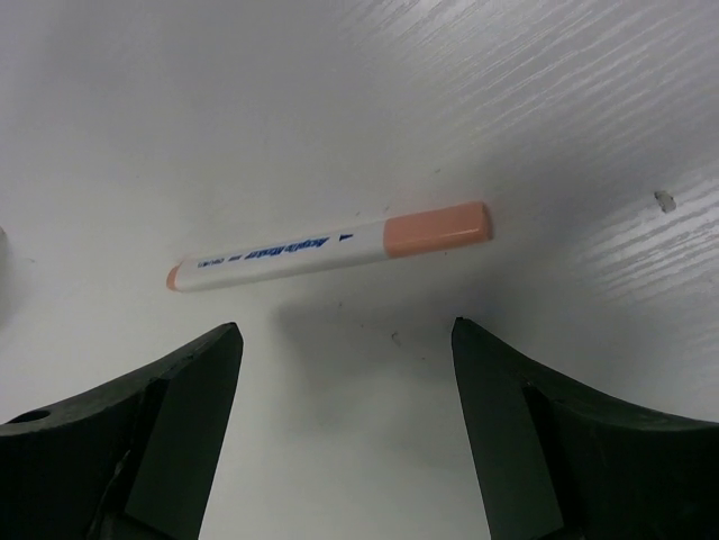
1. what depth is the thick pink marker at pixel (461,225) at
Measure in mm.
The thick pink marker at pixel (461,225) appears at a camera distance of 132 mm.
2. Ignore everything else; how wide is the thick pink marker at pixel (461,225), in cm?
The estimated width of the thick pink marker at pixel (461,225) is 1.2 cm.
